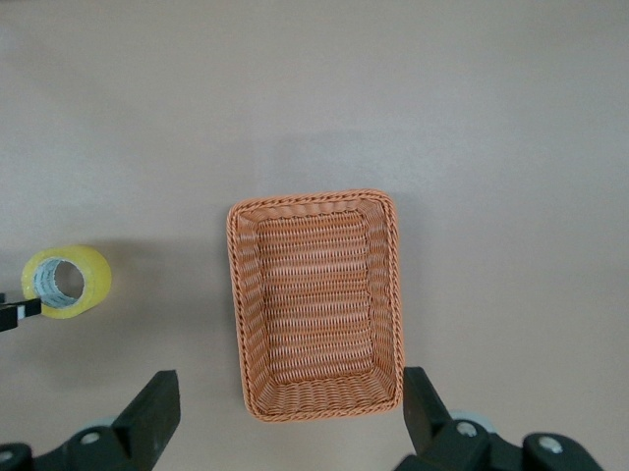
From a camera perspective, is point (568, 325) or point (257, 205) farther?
point (568, 325)

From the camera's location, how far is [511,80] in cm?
58.7

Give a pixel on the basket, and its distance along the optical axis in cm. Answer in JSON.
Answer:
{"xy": [236, 293], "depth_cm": 55.2}

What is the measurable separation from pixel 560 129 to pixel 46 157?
0.812m

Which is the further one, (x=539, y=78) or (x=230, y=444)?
(x=230, y=444)

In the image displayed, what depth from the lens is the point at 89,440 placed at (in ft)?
0.332

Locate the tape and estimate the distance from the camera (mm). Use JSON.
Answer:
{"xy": [66, 283], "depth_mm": 614}

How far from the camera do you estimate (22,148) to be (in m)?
0.591

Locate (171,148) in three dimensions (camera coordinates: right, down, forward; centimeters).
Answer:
(-22.8, -13.9, 59.3)

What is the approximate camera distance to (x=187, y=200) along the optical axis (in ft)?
1.975

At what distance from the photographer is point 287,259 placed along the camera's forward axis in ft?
1.986

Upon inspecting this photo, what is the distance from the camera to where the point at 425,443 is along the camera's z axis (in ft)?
0.381

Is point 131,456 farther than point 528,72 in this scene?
No

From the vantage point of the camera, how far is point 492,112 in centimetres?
59.2

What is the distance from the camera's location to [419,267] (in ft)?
2.016

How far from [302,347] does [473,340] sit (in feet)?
0.928

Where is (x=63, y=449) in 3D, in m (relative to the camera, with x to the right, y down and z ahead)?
(-0.067, 0.056, 0.100)

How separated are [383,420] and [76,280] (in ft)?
1.835

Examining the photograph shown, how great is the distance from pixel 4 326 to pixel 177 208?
269mm
